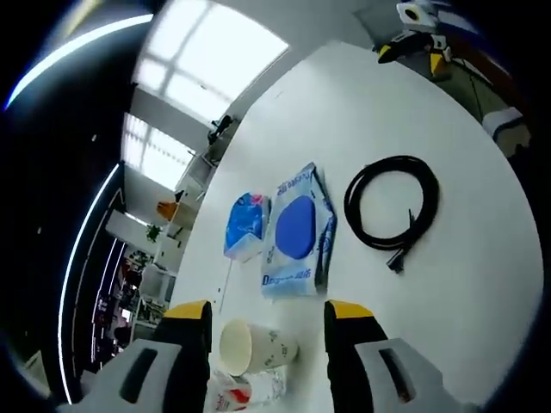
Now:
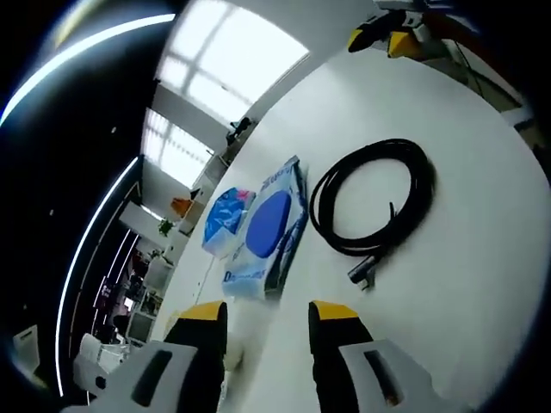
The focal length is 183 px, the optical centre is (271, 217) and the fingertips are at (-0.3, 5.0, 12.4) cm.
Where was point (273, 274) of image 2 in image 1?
[318, 273]
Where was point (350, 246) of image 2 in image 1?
[383, 243]
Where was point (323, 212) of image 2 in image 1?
[353, 215]
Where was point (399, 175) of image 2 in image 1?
[412, 187]
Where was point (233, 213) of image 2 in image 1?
[254, 219]
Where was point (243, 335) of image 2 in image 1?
[293, 332]
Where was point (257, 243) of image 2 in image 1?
[291, 246]
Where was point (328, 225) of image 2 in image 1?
[359, 227]
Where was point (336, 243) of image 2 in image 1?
[370, 241]
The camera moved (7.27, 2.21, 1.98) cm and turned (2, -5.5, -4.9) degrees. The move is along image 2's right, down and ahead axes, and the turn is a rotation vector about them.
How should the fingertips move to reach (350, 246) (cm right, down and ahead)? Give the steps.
In image 1: (383, 243)
Lens distortion: too large to triangulate
Estimated depth ≈ 13.6 cm
Right of the camera ≈ 6.4 cm
Down from the camera ≈ 2.3 cm
Offset = (right, down, depth) − fingertips = (6.4, 2.3, 13.6) − (-0.3, 5.0, 12.4) = (6.7, -2.7, 1.2) cm
Between the fingers? no
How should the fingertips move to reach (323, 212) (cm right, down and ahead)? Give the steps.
In image 1: (353, 215)
Lens distortion: too large to triangulate
Estimated depth ≈ 19.0 cm
Right of the camera = (x − centre x) × depth / focal length = (323 − 271) × 19.0 / 183 = 5.4 cm
Down from the camera = (y − centre y) × depth / focal length = (212 − 217) × 19.0 / 183 = -0.5 cm
Offset = (right, down, depth) − fingertips = (5.4, -0.5, 19.0) − (-0.3, 5.0, 12.4) = (5.7, -5.5, 6.6) cm
Between the fingers? no
